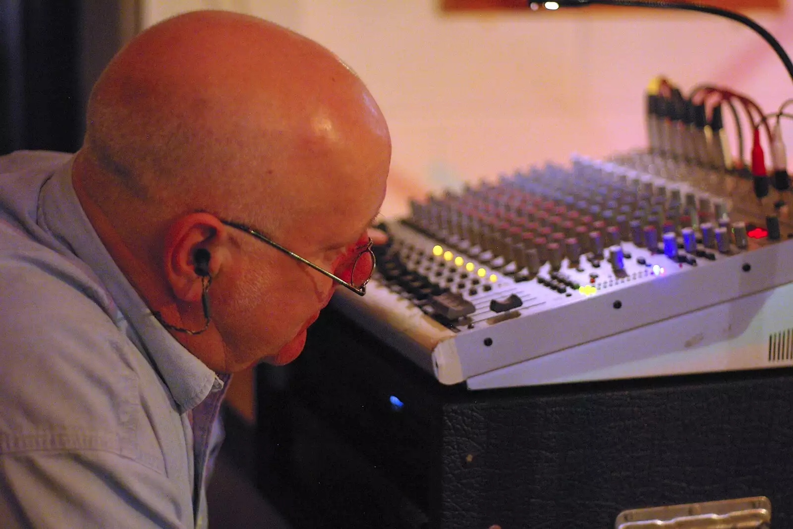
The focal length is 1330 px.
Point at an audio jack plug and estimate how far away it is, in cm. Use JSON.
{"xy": [759, 168], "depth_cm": 97.5}
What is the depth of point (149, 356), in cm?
78.0
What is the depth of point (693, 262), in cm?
89.8
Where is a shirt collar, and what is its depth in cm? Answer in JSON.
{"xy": [125, 295], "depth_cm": 76.8}
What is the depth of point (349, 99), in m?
0.762
